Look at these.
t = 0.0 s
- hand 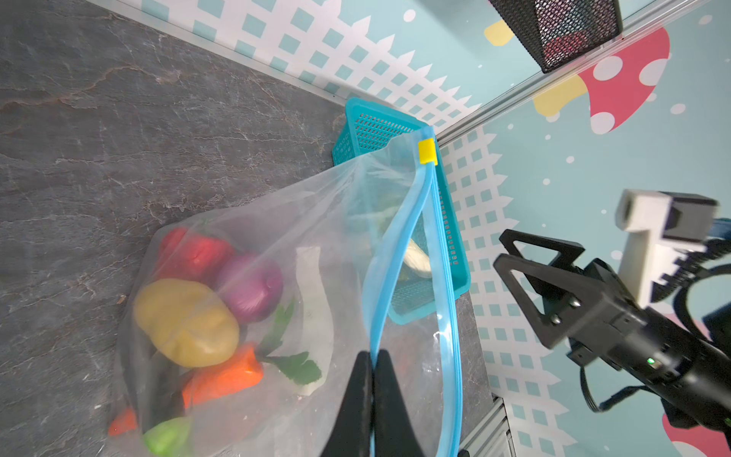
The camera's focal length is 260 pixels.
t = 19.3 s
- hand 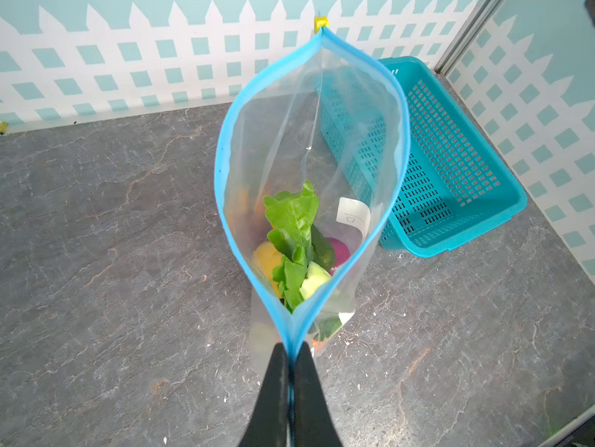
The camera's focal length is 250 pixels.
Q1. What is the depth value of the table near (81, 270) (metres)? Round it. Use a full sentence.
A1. The table near (81, 270) lies at roughly 0.36 m from the camera.

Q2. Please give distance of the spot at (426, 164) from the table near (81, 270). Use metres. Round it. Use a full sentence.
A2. The 3D distance between the spot at (426, 164) and the table near (81, 270) comes to 0.66 m.

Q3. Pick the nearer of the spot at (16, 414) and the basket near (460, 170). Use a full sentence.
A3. The nearer to the camera, of the spot at (16, 414) and the basket near (460, 170), is the spot at (16, 414).

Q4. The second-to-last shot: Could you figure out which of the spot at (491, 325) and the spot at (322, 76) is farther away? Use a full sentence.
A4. Between the spot at (491, 325) and the spot at (322, 76), the more distant from the lens is the spot at (491, 325).

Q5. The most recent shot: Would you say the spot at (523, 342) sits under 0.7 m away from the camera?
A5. yep

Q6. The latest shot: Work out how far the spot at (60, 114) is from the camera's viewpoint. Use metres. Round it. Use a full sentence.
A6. From where the picture was taken, the spot at (60, 114) is about 0.46 m away.

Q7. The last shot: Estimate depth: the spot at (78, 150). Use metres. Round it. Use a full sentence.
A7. The range from the camera to the spot at (78, 150) is 0.43 m.

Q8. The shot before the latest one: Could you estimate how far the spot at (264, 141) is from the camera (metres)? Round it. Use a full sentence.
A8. The camera sees the spot at (264, 141) at a depth of 0.42 m.

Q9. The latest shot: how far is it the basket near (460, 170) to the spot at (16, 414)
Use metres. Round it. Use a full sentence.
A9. distance from the basket near (460, 170) to the spot at (16, 414) is roughly 0.76 m

